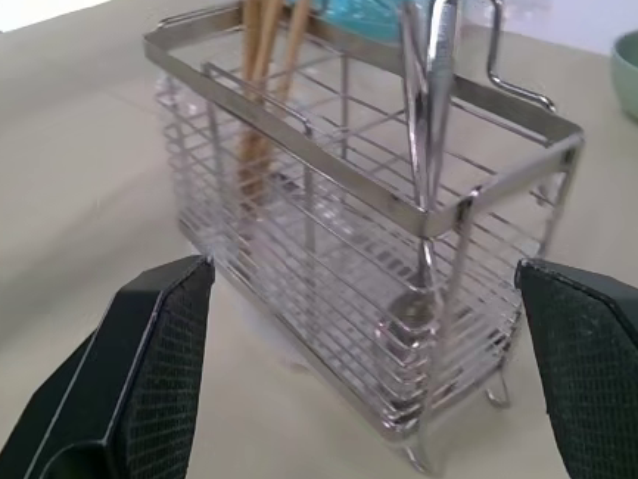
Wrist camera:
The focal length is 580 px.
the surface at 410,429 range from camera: 267 millimetres
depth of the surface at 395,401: 270 millimetres
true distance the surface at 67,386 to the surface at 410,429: 229 millimetres
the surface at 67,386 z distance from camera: 60 millimetres
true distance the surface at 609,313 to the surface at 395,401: 206 millimetres
